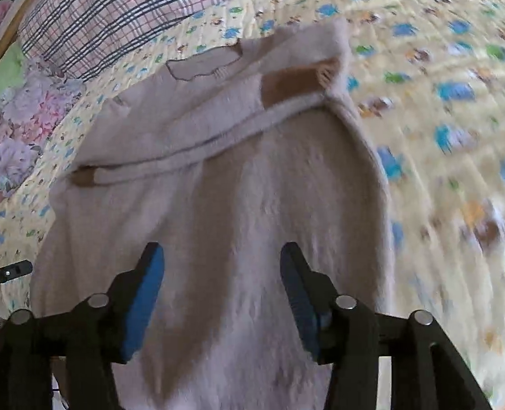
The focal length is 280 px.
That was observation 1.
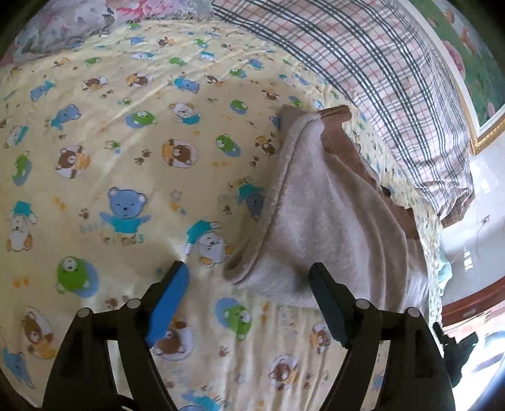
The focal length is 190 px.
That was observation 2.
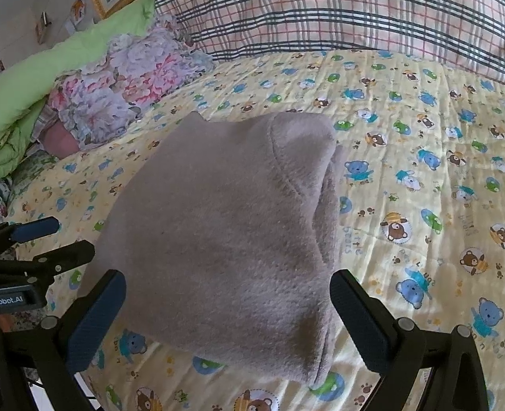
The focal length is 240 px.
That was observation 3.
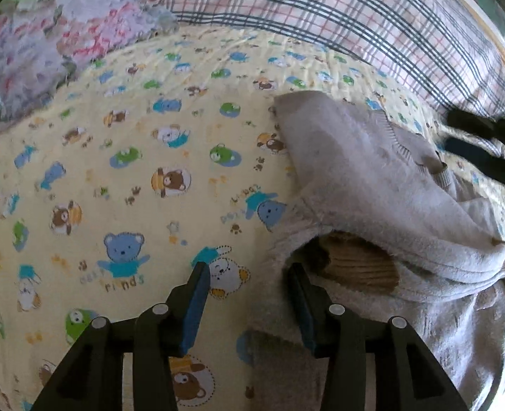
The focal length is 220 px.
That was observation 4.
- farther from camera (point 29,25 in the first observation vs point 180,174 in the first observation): point 29,25 in the first observation
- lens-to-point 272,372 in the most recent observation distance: 3.5 inches
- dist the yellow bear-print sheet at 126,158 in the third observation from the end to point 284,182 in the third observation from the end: 4.6 inches
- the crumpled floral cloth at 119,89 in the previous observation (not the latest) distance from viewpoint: 19.7 inches
